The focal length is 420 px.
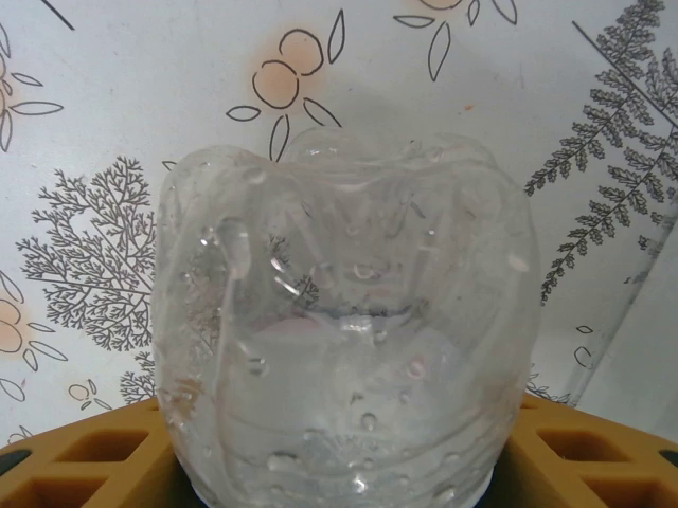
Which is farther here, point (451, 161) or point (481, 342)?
point (451, 161)

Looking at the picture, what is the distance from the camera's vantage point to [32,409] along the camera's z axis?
11.7 centimetres

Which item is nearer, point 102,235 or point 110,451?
point 110,451

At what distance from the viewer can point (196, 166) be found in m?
0.09

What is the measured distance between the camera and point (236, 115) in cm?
8.7

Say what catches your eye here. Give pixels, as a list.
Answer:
- clear plastic bottle (344, 318)

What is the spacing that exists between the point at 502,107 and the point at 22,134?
0.335 feet

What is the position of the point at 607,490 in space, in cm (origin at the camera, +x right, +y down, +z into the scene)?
(3.8, 3.4, 5.8)

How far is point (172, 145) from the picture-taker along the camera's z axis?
0.09m

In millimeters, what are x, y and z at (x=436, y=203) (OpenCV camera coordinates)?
(18, -9, 76)

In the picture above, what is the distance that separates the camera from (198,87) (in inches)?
3.35

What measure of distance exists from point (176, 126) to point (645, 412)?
14.6cm

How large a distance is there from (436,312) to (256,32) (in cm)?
6.3

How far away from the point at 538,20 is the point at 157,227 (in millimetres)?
91

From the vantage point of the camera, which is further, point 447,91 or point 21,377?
point 21,377

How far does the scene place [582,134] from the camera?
0.09 metres

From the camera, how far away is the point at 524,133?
0.09 m

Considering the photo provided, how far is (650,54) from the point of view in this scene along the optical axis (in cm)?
8.3
